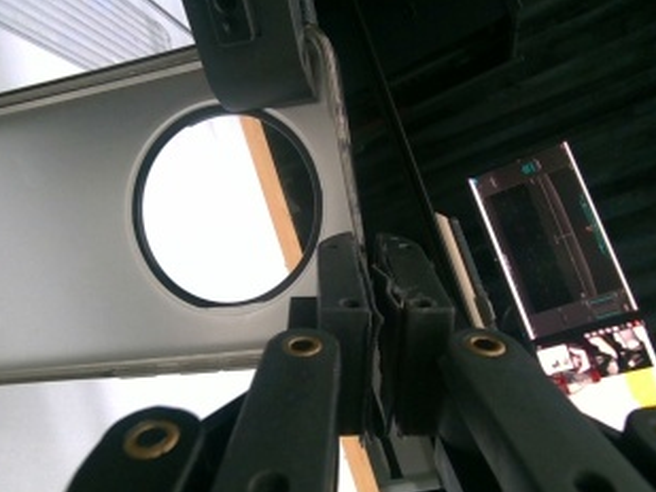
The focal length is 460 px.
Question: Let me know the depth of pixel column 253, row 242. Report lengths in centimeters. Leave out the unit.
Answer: 42.9

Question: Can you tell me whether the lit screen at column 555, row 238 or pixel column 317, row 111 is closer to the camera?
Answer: pixel column 317, row 111

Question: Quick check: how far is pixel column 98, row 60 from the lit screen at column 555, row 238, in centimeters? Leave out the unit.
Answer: 157.1

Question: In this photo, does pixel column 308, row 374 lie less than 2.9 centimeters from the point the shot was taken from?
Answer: No

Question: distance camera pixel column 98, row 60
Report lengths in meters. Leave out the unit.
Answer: 0.313

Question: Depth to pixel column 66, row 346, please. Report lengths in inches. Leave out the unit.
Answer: 5.4

